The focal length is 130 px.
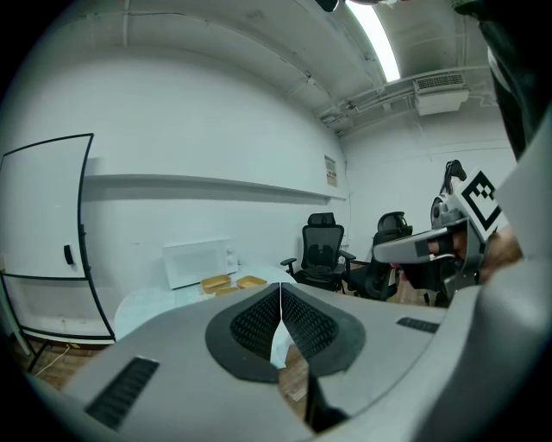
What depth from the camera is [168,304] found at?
44.7cm

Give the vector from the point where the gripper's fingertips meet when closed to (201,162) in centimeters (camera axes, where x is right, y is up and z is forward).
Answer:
(-60.6, 51.1, 79.5)

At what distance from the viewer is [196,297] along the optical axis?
54.2 cm

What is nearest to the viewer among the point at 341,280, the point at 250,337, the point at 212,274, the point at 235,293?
the point at 250,337

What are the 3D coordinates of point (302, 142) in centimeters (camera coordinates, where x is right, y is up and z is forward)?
(37.8, 115.4, 173.7)

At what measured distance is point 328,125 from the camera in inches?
92.50

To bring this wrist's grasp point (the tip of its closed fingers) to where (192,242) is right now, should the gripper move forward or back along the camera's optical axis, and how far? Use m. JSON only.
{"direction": "forward", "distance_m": 0.590}

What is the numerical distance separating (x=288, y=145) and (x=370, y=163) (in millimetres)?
2005

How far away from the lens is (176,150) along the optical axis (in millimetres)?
777

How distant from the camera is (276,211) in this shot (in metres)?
1.576

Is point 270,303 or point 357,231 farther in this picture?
point 357,231

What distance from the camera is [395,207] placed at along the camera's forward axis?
200.1cm

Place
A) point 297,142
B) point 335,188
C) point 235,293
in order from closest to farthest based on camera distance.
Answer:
1. point 235,293
2. point 297,142
3. point 335,188

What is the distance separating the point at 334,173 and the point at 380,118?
63.51 inches

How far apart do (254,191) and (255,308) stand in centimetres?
138.6

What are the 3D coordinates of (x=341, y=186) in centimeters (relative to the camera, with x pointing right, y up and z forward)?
(135.9, 69.4, 250.5)

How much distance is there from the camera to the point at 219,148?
3.275ft

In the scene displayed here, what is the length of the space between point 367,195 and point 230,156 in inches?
105.75

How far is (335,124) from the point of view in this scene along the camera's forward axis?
2315mm

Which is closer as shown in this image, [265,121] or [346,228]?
[265,121]

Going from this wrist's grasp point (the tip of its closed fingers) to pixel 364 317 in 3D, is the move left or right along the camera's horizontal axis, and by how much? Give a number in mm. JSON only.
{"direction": "right", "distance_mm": 39}

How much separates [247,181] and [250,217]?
0.381 metres

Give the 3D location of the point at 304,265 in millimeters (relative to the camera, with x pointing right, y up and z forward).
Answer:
(352, -564, 1554)

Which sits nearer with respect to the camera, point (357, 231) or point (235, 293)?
point (235, 293)

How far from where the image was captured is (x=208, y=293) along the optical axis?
0.585 meters

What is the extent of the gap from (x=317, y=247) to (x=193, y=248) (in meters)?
1.290

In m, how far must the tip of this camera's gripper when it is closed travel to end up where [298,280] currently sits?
1.353
